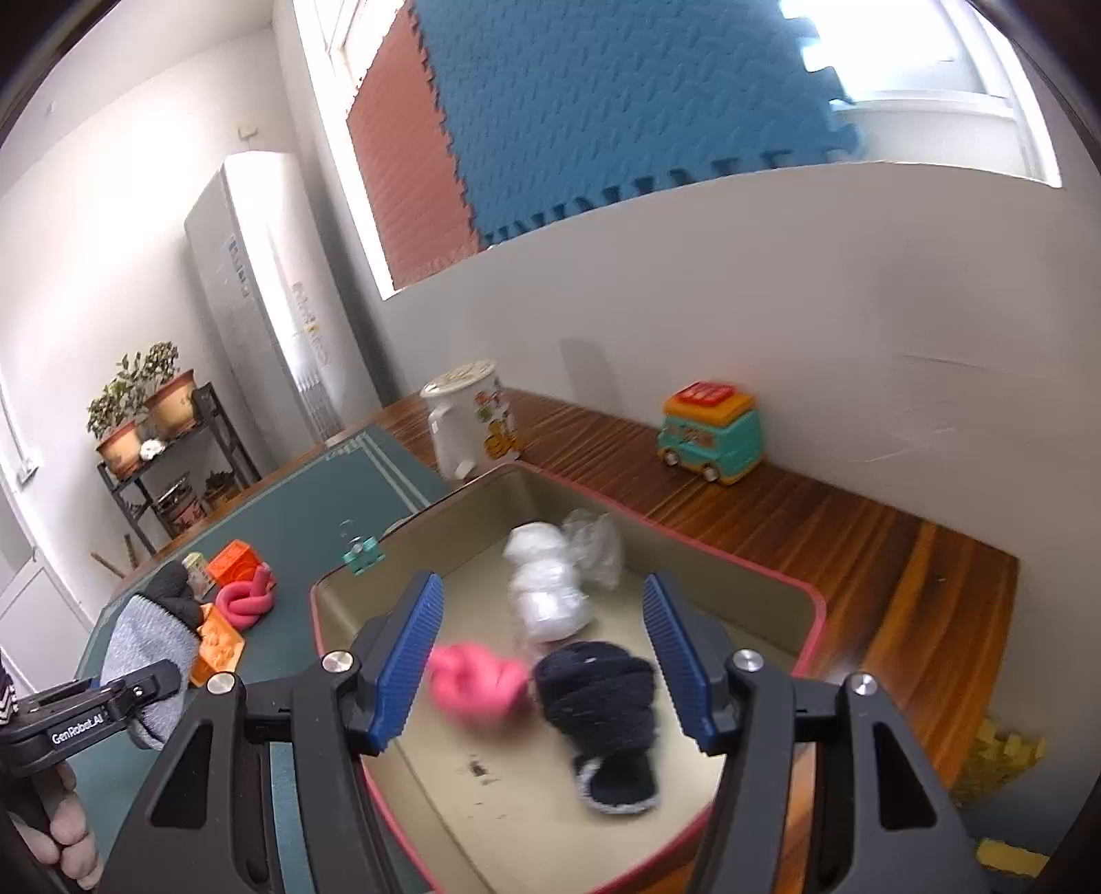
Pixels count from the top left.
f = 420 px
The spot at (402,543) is 0.050 meters above the table.
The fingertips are 0.107 meters off the table.
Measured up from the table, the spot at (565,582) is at 0.033 meters.
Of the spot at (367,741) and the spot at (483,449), the spot at (483,449) is lower.
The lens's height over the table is 0.198 meters.
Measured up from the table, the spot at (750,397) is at 0.059 meters.
